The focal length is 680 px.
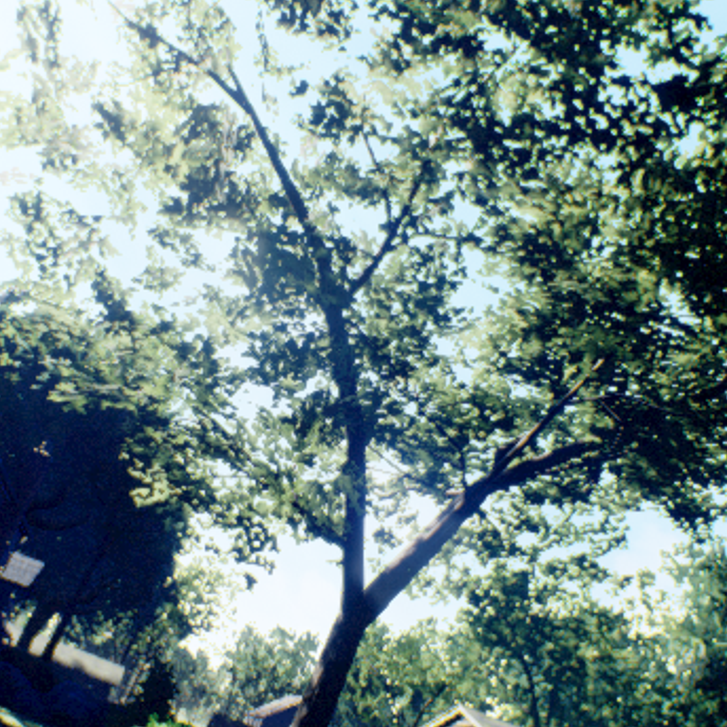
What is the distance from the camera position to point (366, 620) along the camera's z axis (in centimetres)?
948

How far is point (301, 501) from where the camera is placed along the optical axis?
34.3ft

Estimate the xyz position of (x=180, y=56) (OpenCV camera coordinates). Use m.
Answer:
(-2.47, -4.09, 8.94)

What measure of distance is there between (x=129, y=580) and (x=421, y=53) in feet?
222

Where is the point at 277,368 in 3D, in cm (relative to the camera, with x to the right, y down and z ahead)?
(-123, 8, 933)

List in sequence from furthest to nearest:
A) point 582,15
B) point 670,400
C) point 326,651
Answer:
point 670,400 → point 326,651 → point 582,15

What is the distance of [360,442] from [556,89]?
16.9ft

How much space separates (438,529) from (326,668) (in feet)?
8.21

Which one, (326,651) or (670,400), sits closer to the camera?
(326,651)

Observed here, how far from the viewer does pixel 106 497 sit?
191 ft

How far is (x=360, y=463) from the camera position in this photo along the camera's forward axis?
9.81 metres

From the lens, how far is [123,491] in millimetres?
56294

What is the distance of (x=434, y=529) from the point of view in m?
9.99

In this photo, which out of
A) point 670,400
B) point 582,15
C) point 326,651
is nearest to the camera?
point 582,15

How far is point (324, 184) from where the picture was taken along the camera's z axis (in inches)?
327

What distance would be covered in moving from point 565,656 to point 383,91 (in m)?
45.8

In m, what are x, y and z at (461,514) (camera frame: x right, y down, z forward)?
(1.46, 2.34, 10.55)

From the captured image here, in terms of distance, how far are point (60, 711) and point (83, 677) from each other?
126 feet

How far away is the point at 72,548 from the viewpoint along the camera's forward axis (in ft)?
206

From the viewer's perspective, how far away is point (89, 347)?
378 inches

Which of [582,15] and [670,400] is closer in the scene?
[582,15]

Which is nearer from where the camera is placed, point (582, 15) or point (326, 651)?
point (582, 15)

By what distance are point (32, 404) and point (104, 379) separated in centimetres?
5154
